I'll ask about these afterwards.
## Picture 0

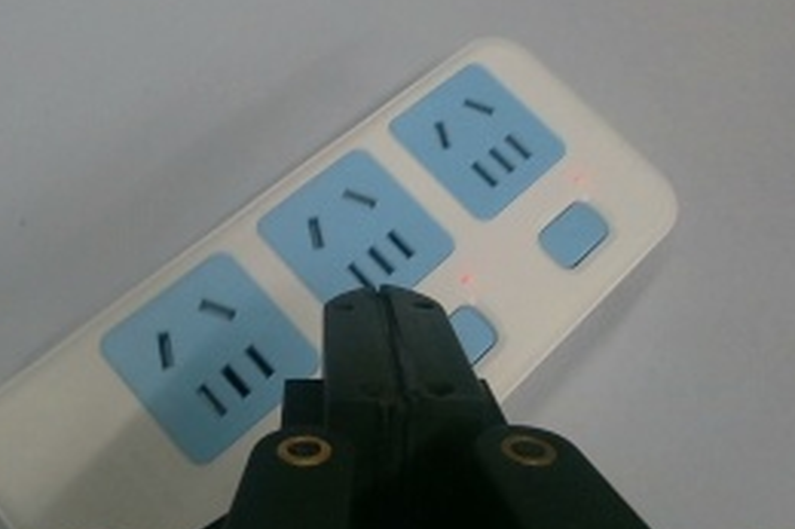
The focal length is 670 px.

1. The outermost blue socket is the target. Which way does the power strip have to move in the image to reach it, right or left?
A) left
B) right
A
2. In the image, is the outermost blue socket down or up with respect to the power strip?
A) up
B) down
B
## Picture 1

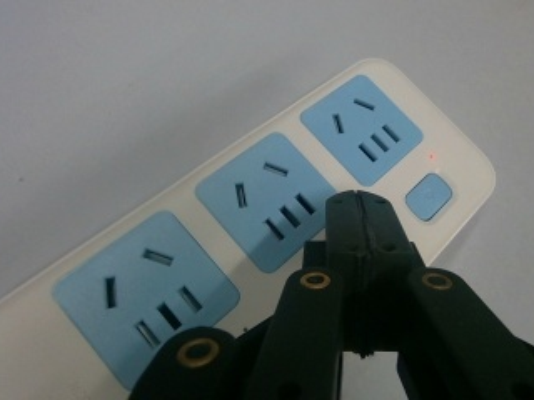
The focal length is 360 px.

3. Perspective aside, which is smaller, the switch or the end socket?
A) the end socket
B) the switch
B
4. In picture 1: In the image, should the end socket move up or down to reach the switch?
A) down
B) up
A
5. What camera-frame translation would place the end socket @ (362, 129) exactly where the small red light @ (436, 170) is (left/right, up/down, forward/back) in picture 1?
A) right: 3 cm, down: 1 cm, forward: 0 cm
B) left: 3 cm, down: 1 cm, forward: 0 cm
A
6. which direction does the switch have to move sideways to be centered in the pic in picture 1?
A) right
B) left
B
